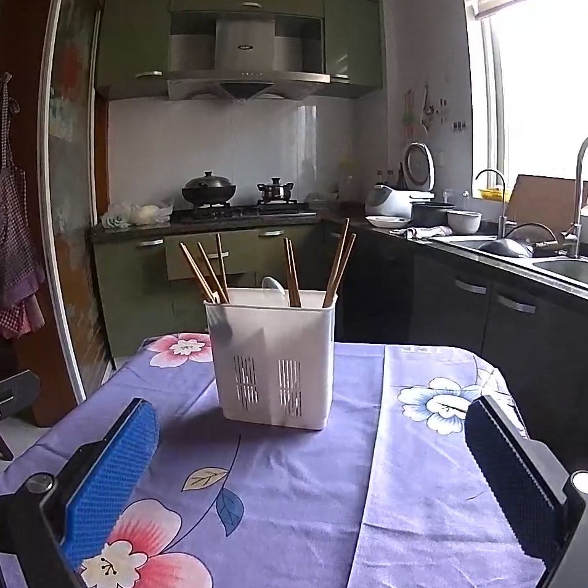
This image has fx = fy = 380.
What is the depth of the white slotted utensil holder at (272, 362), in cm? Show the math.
True size ≈ 14.2 cm
Opposite edges: (213, 357), (333, 360)
Size in the image = √((333 - 213)² + (360 - 357)²) = 120 px
Distance = focal length · true size / size in the image = 380 · 14.2 / 120 = 45.0 cm
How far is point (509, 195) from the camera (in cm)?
156.2
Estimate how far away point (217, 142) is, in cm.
234.1
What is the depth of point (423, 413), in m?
0.471
